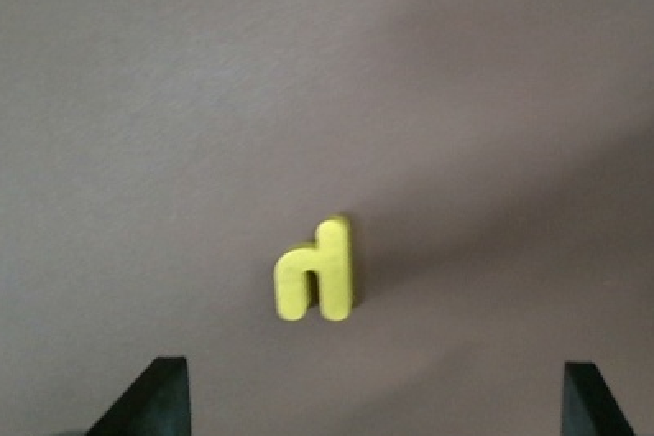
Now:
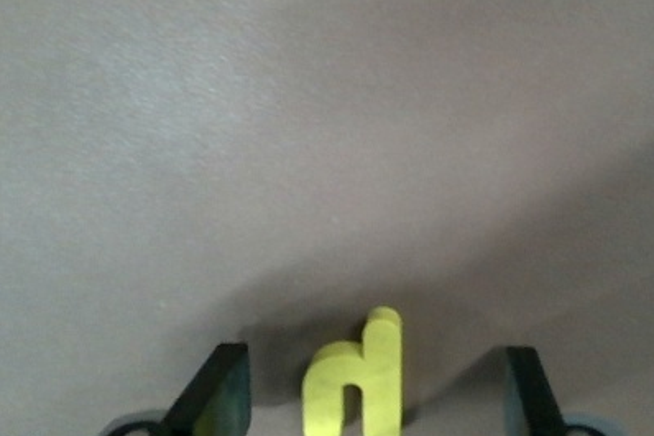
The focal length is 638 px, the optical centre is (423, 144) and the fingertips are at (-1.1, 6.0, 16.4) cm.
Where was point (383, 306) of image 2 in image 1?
[336, 213]
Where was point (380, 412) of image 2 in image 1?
[333, 288]
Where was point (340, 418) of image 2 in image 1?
[304, 294]
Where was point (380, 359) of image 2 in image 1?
[332, 251]
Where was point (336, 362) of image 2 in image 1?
[298, 256]
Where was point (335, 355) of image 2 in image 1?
[298, 250]
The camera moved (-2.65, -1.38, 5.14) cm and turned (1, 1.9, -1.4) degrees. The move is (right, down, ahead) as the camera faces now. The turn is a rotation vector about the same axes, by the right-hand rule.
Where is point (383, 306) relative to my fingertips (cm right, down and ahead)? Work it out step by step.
In image 1: (336, 213)
Lens distortion: small
Corrected for the turn = (336, 213) rotated by (-1, -1.9, 1.4) degrees = (312, 222)
Parallax in y = 222 - 306 = -84 px
Pixels from centre = 222 - 144 = 78 px
Depth = (focal length * move down - pixels from centre * move ahead) / parallax = (638 * (-1.38) - 78 * 5.14) / (-84) = (-880.44 - 400.92) / (-84) = -1281.36 / (-84) = 15.3 cm
Right of the camera = (x - centre x) * depth / focal length = (383 - 423) * 15.3 / 638 = -1.0 cm
Down from the camera = (y - centre y) * depth / focal length = (306 - 144) * 15.3 / 638 = 3.9 cm
From the fingertips = (right, down, depth) - fingertips = (-1.0, 3.9, 15.3) - (-1.1, 6.0, 16.4) = (0.1, -2.1, -1.1) cm
Is that point where the fingertips would close? no
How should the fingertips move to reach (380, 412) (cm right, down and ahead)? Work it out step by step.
In image 1: (333, 288)
Lens distortion: small
Corrected for the turn = (333, 288) rotated by (-1, -1.9, 1.4) degrees = (307, 298)
Parallax in y = 298 - 412 = -114 px
Pixels from centre = 298 - 144 = 154 px
Depth = (focal length * move down - pixels from centre * move ahead) / parallax = (638 * (-1.38) - 154 * 5.14) / (-114) = (-880.44 - 791.56) / (-114) = -1672 / (-114) = 14.7 cm
Right of the camera = (x - centre x) * depth / focal length = (380 - 423) * 14.7 / 638 = -1.0 cm
Down from the camera = (y - centre y) * depth / focal length = (412 - 144) * 14.7 / 638 = 6.2 cm
From the fingertips = (right, down, depth) - fingertips = (-1.0, 6.2, 14.7) - (-1.1, 6.0, 16.4) = (0.1, 0.2, -1.7) cm
Is that point where the fingertips would close? yes
